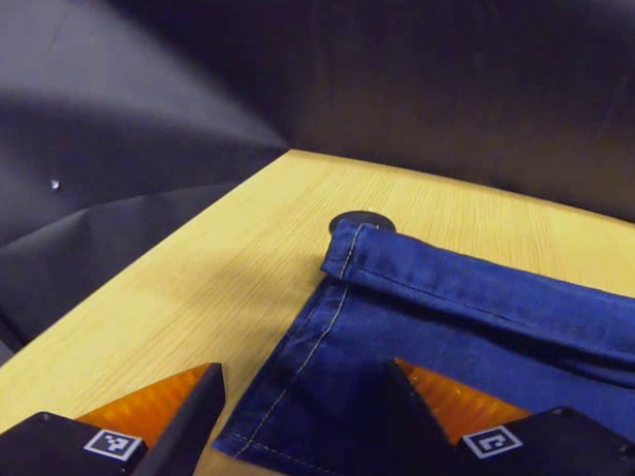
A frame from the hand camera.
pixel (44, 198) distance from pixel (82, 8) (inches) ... 11.3
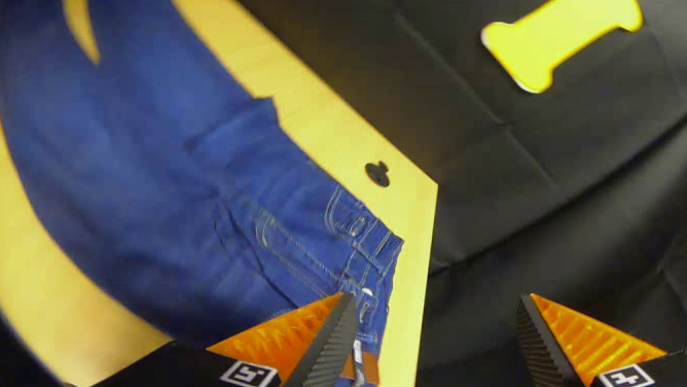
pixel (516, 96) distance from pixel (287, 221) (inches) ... 18.1
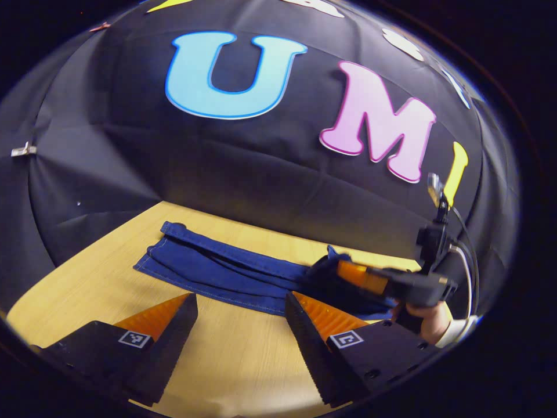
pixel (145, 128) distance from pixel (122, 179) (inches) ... 8.6
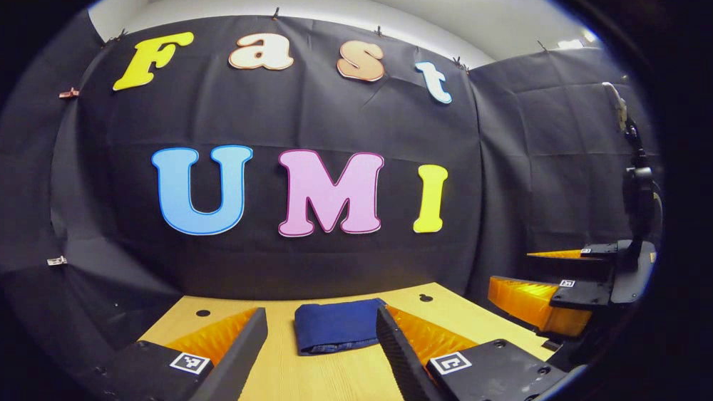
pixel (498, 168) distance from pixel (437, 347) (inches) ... 42.5
